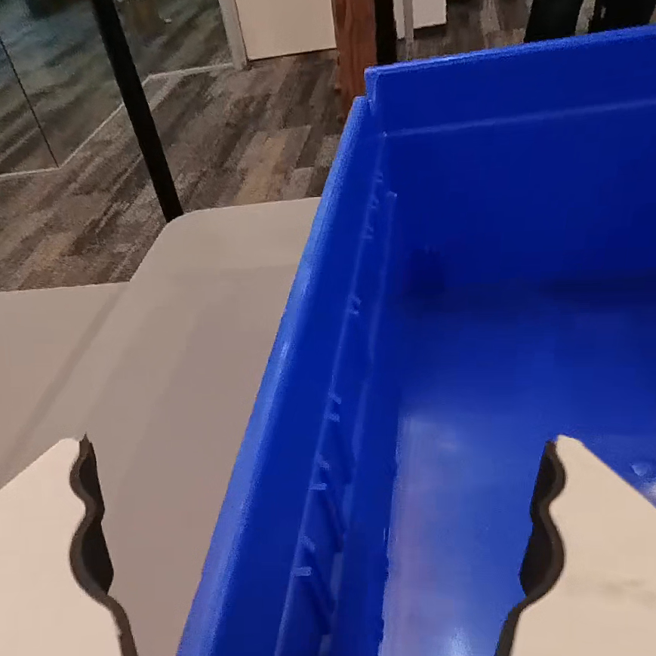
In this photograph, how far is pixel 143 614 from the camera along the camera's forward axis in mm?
196

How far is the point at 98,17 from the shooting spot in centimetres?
146.1

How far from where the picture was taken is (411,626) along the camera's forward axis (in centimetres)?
17.7

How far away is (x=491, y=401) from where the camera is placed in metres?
0.26

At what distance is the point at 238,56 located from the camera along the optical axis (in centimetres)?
393.1

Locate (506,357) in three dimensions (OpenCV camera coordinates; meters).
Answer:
(0.081, 0.018, 0.281)

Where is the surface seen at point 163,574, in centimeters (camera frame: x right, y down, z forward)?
(-6.1, 9.3, 21.0)

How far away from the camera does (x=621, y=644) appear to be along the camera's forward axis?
6.9cm

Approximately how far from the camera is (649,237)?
307 millimetres

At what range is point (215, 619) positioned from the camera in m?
0.08

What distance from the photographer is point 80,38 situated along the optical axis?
520.2 cm
